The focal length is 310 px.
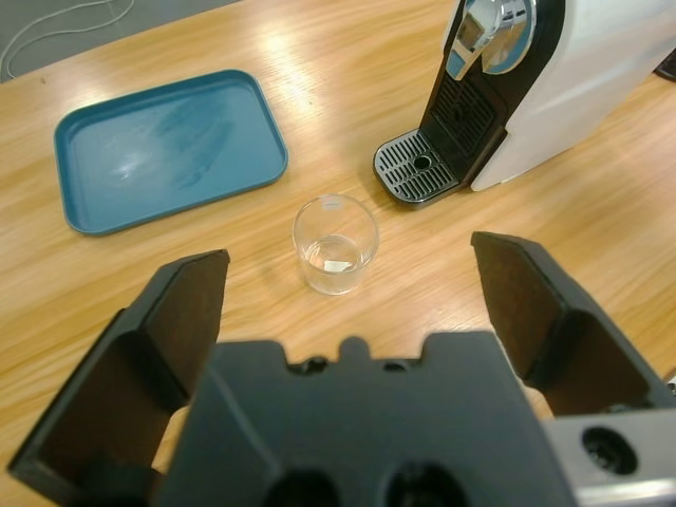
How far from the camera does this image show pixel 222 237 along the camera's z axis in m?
0.333

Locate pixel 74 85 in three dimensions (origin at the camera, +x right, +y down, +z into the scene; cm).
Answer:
(-33.7, -23.5, 37.9)

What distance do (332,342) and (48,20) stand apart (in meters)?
2.165

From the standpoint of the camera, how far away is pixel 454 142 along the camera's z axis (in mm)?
322

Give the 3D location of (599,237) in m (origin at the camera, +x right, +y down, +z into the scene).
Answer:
(0.297, -0.043, 0.364)

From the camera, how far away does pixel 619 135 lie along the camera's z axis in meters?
0.414

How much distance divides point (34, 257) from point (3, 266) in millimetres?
32

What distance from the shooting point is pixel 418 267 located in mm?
338

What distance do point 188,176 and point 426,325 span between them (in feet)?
1.002

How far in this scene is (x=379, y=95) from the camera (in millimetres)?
407

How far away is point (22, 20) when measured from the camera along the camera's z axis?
1380 millimetres

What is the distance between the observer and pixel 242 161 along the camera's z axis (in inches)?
14.22

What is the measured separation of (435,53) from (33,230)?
1.759ft

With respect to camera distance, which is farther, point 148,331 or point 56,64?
point 56,64

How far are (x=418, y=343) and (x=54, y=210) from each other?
1.336 feet

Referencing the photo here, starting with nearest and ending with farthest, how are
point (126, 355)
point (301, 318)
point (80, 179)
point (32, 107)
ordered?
point (126, 355) < point (301, 318) < point (80, 179) < point (32, 107)

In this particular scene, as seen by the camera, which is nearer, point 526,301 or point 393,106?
point 526,301

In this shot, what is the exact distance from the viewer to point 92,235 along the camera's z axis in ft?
1.050

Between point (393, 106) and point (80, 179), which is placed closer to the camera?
point (80, 179)

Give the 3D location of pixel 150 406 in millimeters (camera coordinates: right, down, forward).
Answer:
(-48, 33, 77)

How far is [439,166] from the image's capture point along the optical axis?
1.145 ft

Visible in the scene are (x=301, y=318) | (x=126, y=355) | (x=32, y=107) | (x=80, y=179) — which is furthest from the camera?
(x=32, y=107)

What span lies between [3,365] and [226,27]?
1.548 ft
